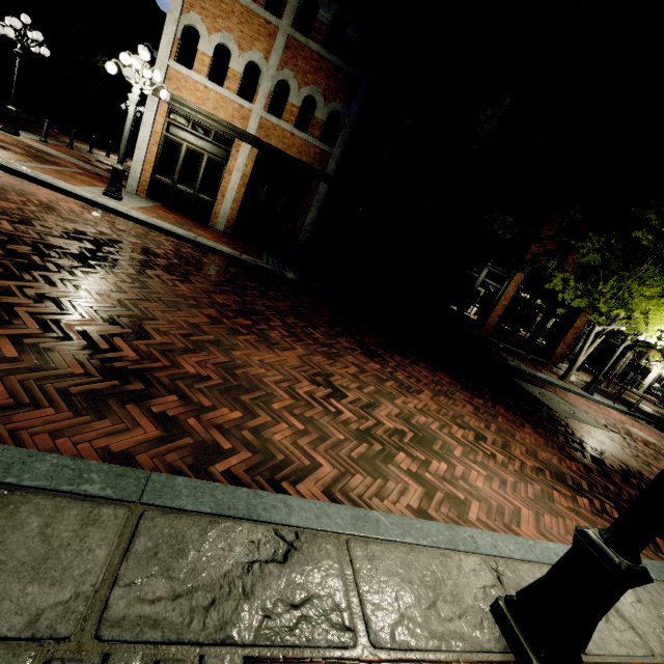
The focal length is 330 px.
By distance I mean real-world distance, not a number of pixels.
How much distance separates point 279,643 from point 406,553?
1.10m

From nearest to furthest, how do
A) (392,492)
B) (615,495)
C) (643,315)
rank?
(392,492) → (615,495) → (643,315)

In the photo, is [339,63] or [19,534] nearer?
[19,534]

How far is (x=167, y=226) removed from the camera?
879 centimetres

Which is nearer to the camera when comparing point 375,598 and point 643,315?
point 375,598

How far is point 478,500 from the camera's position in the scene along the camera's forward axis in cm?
357

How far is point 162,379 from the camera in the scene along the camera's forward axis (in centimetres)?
316

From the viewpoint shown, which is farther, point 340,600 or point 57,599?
point 340,600

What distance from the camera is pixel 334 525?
7.41 feet

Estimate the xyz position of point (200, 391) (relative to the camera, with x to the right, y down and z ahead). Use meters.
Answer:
(-1.28, 0.58, 3.24)

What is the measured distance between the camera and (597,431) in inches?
356

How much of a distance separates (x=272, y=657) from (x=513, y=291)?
17.8 meters

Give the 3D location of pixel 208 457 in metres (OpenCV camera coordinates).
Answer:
(-0.95, 0.96, 2.54)

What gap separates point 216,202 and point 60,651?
41.7 ft

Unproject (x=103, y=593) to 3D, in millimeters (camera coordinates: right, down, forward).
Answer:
(-985, 1128, 1430)

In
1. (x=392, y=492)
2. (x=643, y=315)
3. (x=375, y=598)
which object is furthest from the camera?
(x=643, y=315)

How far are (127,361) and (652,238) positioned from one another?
51.0 ft

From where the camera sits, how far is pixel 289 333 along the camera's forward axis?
5777 mm

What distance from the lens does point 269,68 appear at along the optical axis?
35.3ft

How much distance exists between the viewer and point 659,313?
11.3m

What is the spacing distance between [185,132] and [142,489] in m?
12.7

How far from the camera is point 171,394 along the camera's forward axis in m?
3.01

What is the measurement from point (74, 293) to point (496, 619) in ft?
16.5
